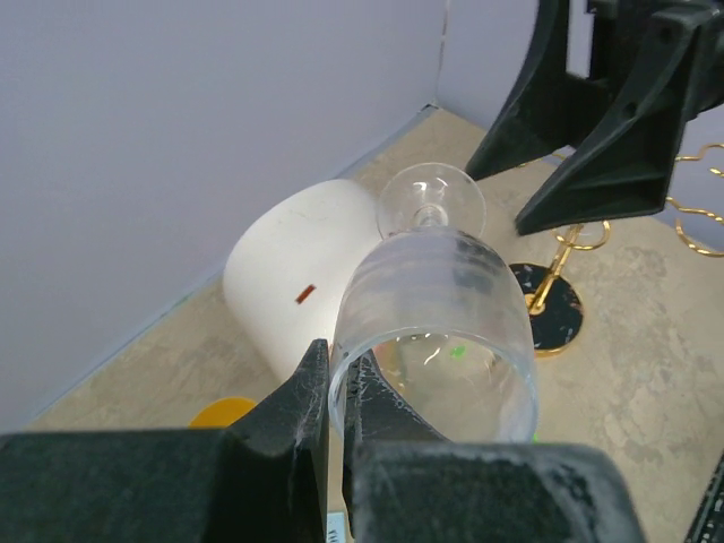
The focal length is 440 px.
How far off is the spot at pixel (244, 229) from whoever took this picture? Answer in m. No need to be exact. about 0.74 meters
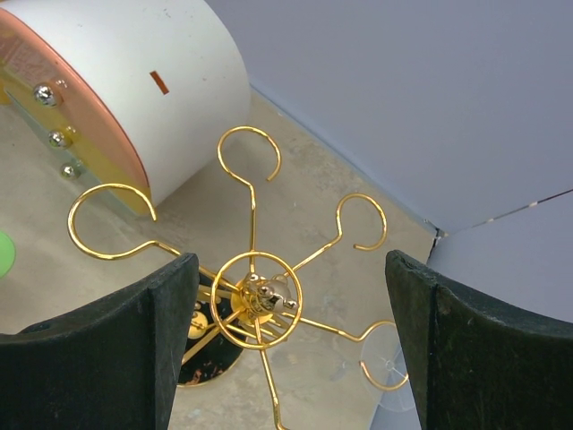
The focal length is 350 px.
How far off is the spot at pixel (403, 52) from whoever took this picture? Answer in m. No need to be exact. about 0.51 meters
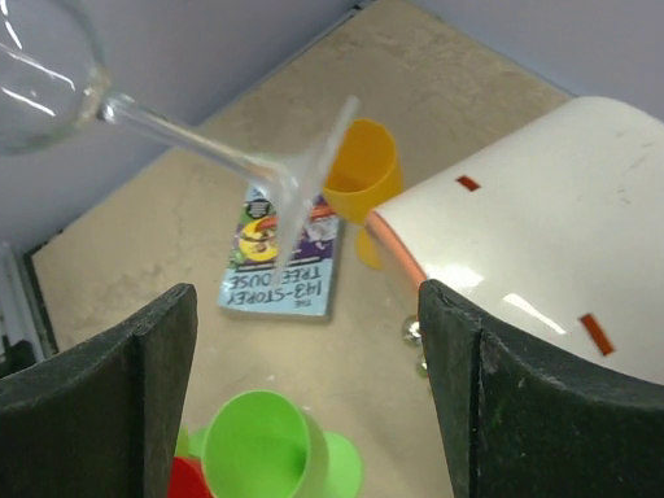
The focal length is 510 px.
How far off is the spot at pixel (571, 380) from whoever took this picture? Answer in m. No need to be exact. about 0.08 meters
